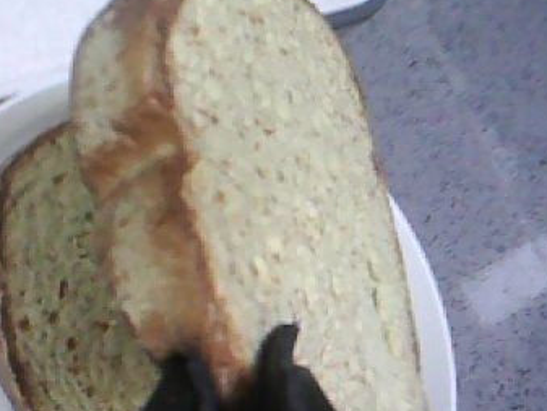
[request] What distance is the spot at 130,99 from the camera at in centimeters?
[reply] 12.3 centimeters
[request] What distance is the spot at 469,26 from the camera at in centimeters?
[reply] 36.6 centimeters
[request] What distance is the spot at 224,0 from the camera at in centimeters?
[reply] 14.3 centimeters
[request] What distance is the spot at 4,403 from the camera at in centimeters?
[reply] 21.5 centimeters
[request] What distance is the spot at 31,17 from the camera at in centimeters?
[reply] 25.5 centimeters
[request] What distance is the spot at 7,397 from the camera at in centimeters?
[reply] 21.5 centimeters
